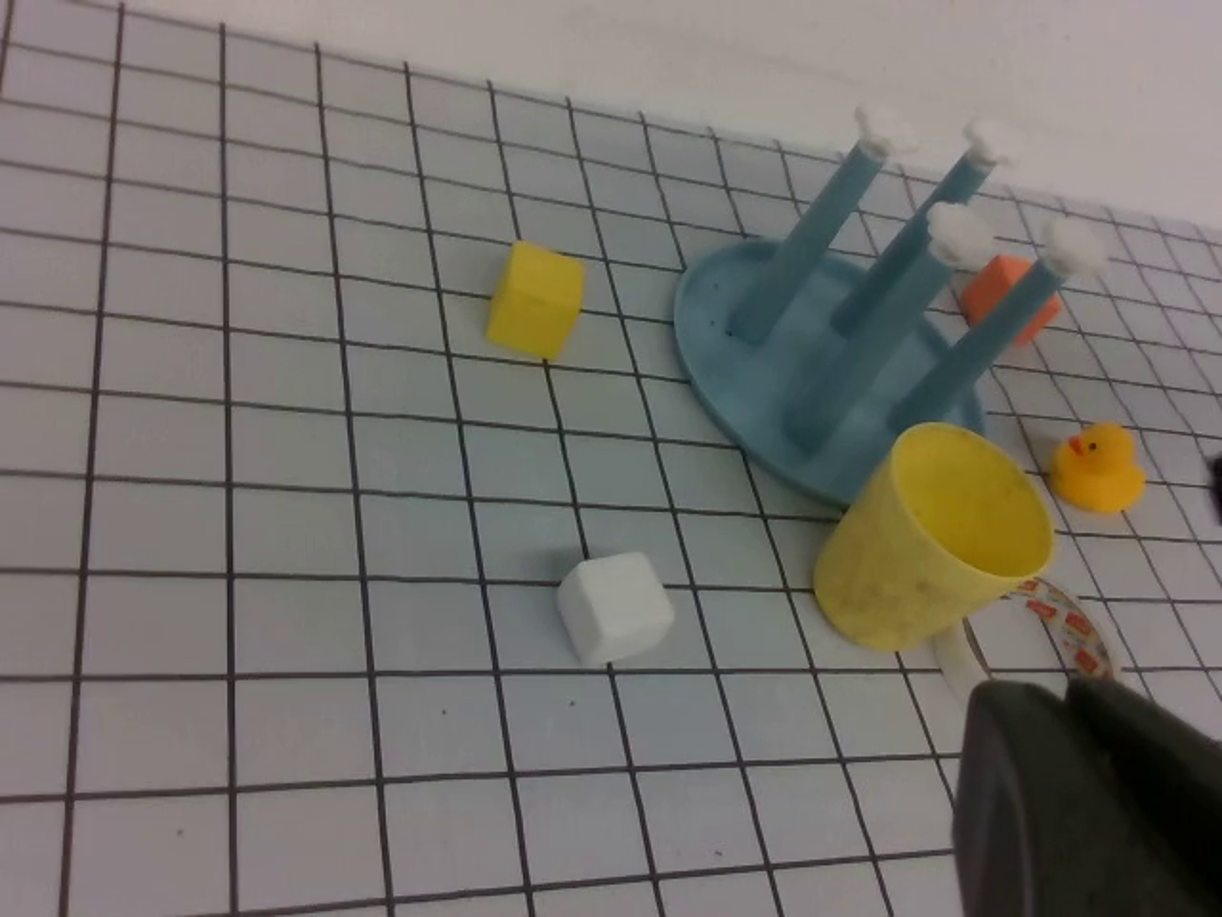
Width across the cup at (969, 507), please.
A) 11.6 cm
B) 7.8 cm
B
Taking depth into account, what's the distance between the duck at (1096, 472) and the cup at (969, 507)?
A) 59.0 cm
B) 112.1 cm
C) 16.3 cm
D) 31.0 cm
C
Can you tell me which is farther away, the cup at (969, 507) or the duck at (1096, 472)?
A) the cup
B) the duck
B
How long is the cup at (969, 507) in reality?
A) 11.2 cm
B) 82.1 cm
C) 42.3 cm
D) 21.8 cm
A
